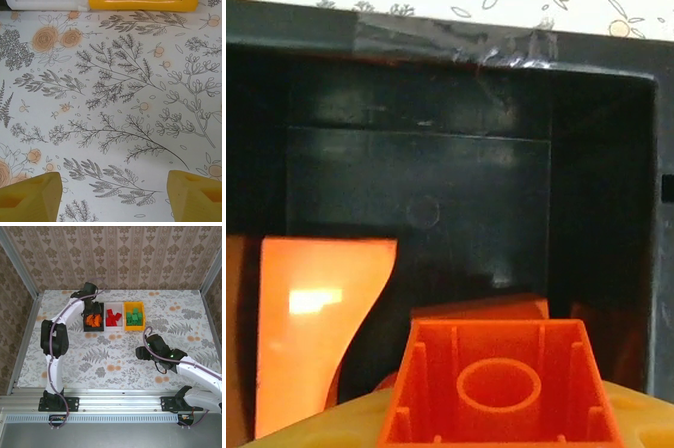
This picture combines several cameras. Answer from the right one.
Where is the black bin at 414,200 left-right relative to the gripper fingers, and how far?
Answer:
1.2 inches to the left.
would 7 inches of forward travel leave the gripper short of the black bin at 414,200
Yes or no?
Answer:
No.
